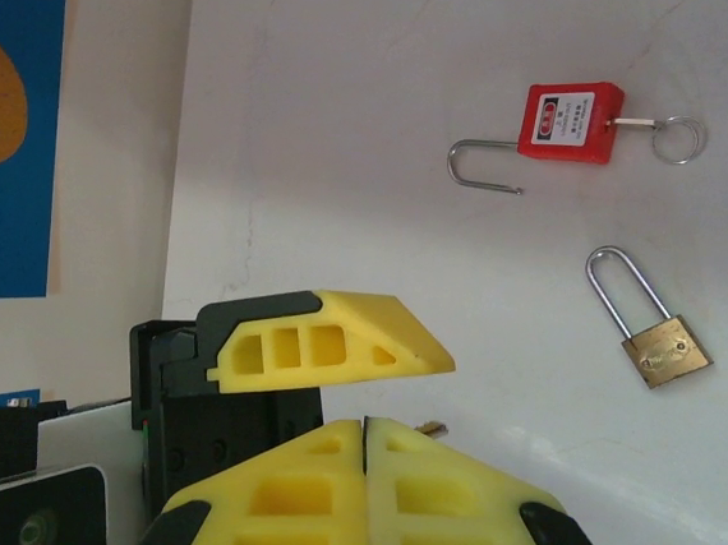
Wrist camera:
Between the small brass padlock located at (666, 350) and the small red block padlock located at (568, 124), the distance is 12 cm.
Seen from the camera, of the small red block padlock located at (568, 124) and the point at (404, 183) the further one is the point at (404, 183).
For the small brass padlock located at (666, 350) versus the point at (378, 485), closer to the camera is the point at (378, 485).
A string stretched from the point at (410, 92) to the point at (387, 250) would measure 12 cm.
